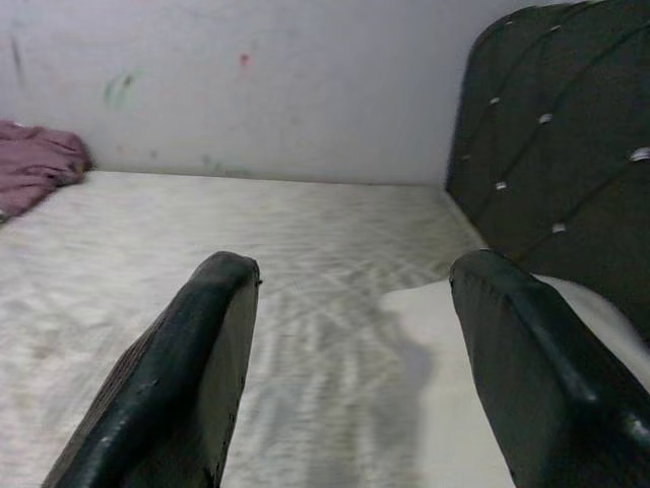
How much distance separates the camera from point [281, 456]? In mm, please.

Around 533 mm

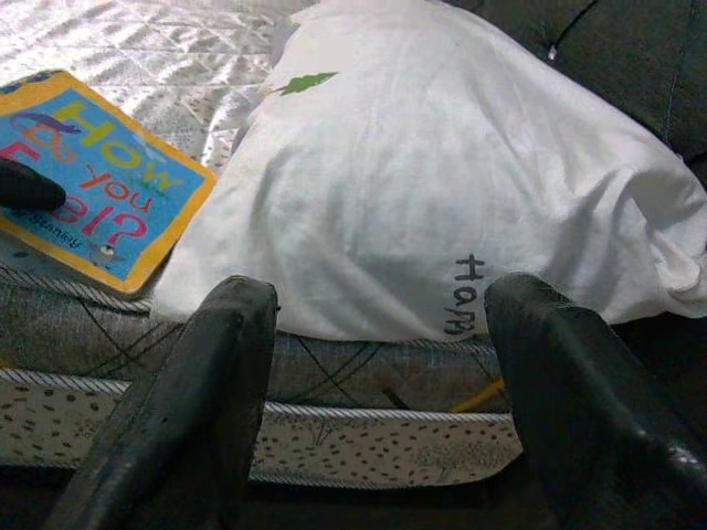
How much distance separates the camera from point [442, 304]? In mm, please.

Around 310 mm

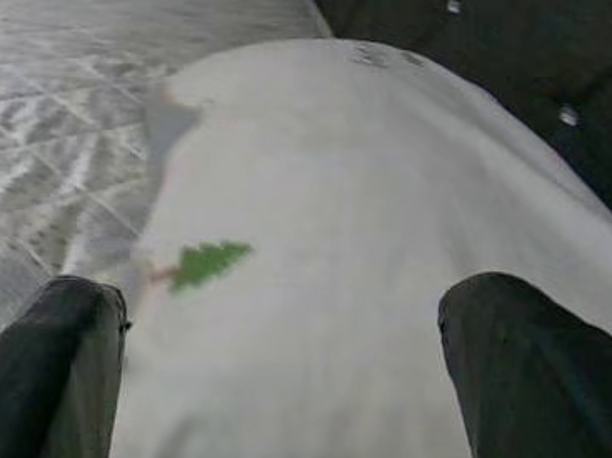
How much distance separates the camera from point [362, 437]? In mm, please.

Around 284 mm

